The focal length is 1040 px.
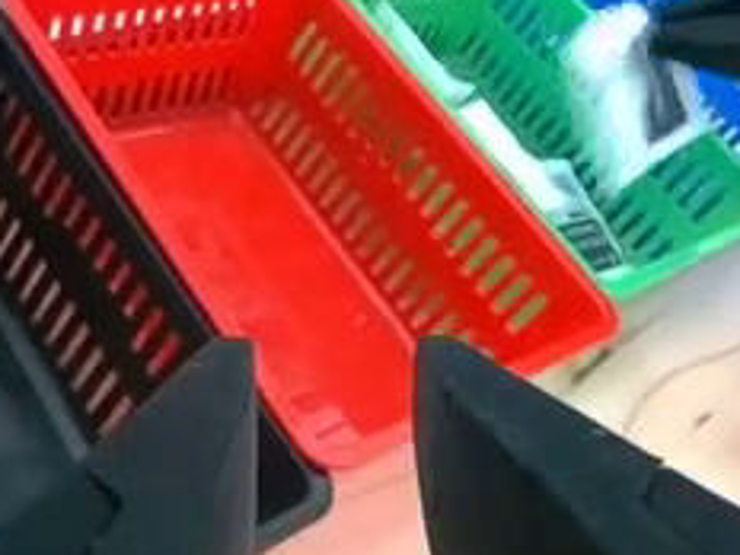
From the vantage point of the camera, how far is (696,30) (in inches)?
12.81

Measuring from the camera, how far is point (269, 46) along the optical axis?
333 mm

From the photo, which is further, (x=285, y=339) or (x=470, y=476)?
(x=285, y=339)

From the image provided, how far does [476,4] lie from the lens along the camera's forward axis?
416 mm

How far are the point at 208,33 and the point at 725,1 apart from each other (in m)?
0.159

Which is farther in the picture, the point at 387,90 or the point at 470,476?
the point at 387,90

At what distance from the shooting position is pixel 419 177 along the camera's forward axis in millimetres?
311

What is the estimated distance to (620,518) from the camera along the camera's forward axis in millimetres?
70

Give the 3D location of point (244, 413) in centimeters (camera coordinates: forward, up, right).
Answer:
(8.6, -1.1, -1.1)

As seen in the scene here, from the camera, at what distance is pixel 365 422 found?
29.4 cm

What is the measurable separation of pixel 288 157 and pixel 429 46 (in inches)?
4.18

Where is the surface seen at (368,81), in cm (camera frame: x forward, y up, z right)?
(31.7, 6.0, -0.1)

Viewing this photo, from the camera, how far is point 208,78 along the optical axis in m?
0.331

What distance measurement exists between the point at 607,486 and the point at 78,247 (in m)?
0.185

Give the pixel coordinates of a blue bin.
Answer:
(719, 90)

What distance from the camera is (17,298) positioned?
0.254 metres

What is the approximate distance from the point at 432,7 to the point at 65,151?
21.0 centimetres

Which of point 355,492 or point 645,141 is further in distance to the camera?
point 645,141
